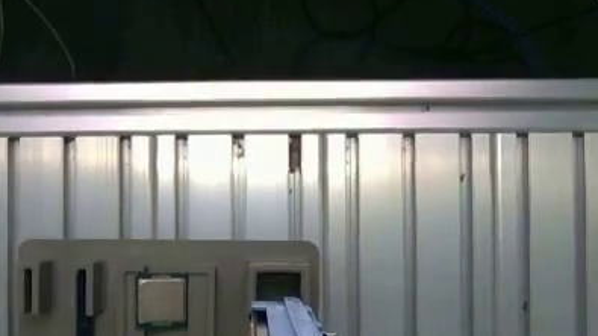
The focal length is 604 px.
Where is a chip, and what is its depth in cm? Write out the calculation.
Position in the image: (157, 297)
Edge pixels: (161, 275), (161, 327)
Size in the image = 327 - 275 = 52 px
Actual size ≈ 3.5 cm
Distance from the camera = focal length · actual size / size in the image = 604 · 3.5 / 52 = 40.7 cm
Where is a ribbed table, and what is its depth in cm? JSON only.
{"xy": [536, 300], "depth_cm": 42.1}
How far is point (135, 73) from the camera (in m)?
1.274
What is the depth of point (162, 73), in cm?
127.3
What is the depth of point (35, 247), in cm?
41.6
